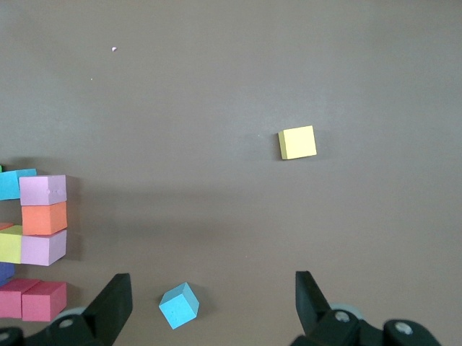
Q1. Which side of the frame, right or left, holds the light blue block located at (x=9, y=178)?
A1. left

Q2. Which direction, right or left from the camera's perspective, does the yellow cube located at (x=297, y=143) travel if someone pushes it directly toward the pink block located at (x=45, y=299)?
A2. left

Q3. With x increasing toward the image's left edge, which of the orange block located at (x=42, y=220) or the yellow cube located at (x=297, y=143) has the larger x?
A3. the orange block

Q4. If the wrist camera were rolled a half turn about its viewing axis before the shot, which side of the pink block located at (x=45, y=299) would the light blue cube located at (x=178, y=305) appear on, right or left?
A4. left

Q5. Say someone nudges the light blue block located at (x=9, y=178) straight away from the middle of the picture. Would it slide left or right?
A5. left

